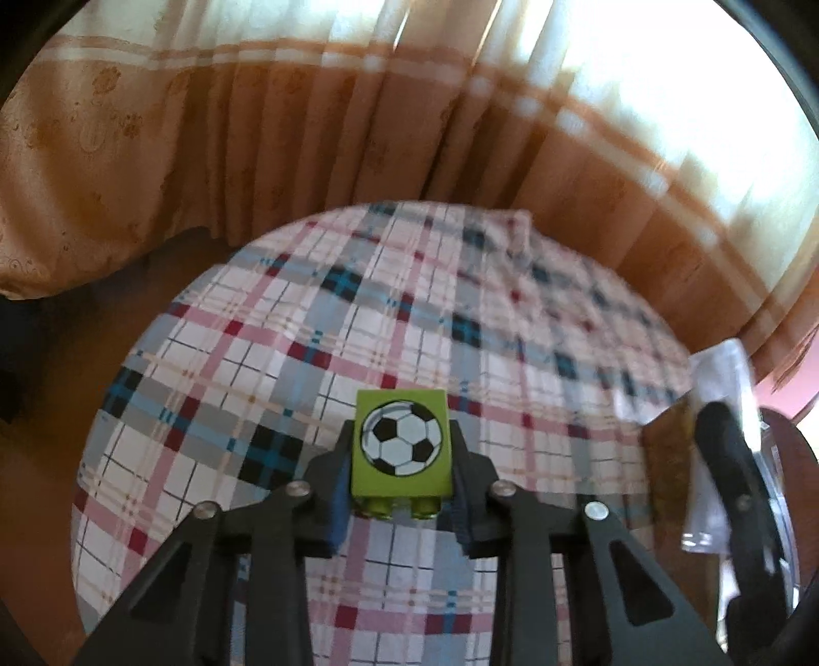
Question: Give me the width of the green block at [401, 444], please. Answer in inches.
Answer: Close to 1.2 inches.

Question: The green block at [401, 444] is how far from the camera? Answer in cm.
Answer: It's about 9.6 centimetres away.

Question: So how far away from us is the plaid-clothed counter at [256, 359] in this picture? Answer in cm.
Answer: Its depth is about 13.4 centimetres.

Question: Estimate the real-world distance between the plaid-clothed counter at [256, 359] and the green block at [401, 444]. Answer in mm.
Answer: I get 81 millimetres.

